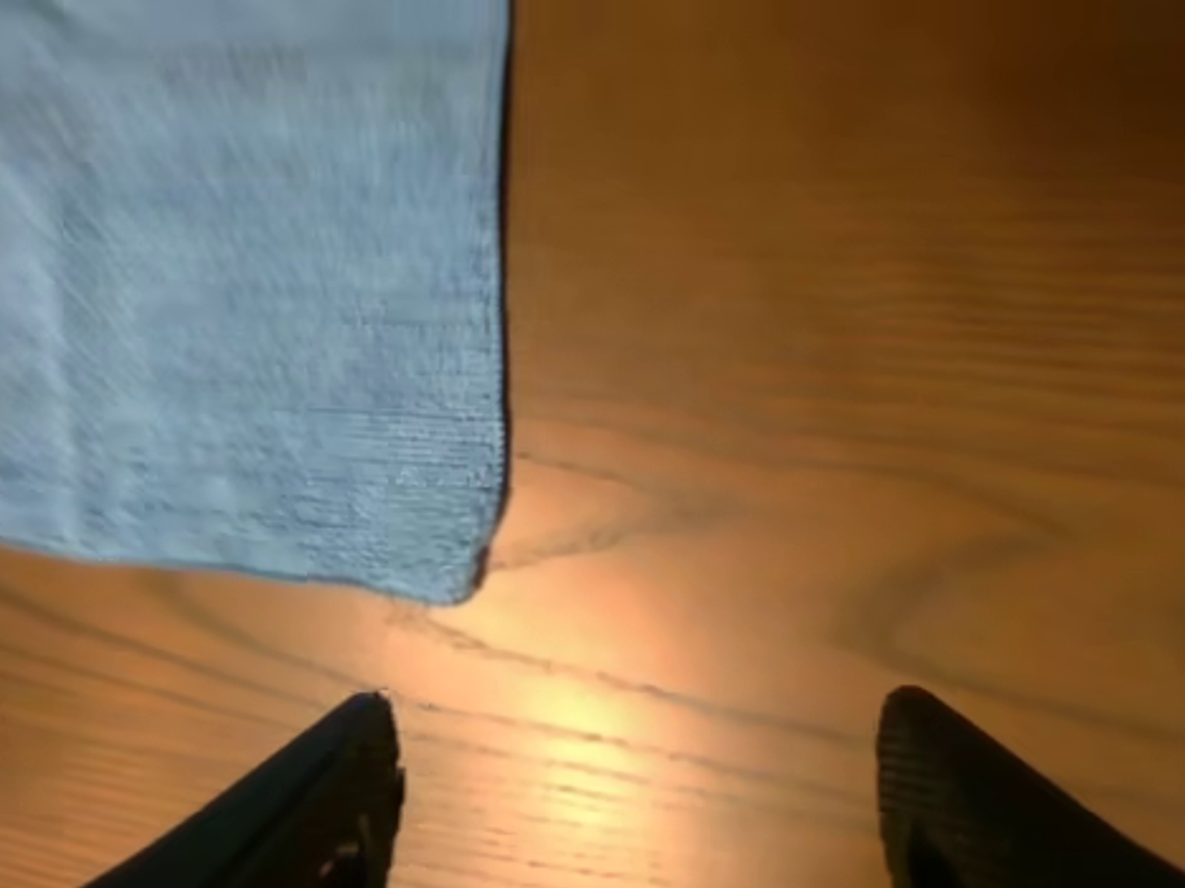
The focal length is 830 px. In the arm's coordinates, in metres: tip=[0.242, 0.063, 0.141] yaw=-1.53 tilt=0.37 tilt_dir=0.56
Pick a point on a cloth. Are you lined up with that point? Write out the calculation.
Cloth: pixel (161, 265)
Spot straight below the gripper: (723, 517)
Error right in the picture ≈ -0.183 m
Error up in the picture ≈ 0.077 m
Picture right, in the arm's axes = (cos(yaw), sin(yaw)) = (cos(-1.53), sin(-1.53)) = (0.041, -0.999)
Picture up, in the arm's axes = (-sin(yaw), cos(yaw)) = (0.999, 0.041)
Move = error right · picture right + error up · picture up = -0.183 · (0.041, -0.999) + 0.077 · (0.999, 0.041) = (0.069, 0.186) m
Target = tip + move = (0.242, 0.063) + (0.069, 0.186) = (0.311, 0.249) m
Length of the move = √(0.069² + 0.186²) = 0.198 m
Lined up (within 0.02 m)? 0.198 ≥ 0.02, so no
